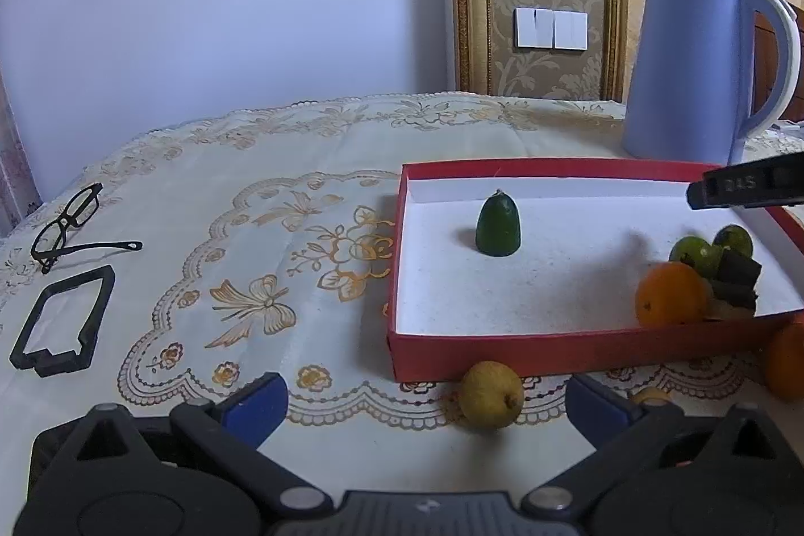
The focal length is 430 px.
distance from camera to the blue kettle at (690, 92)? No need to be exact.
34 centimetres.
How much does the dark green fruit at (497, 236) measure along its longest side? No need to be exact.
4 centimetres.
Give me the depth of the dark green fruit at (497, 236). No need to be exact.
27 centimetres.
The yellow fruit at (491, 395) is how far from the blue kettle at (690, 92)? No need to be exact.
37 centimetres.
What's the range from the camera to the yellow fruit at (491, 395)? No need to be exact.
17 centimetres.
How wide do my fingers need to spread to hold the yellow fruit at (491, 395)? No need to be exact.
3 centimetres.
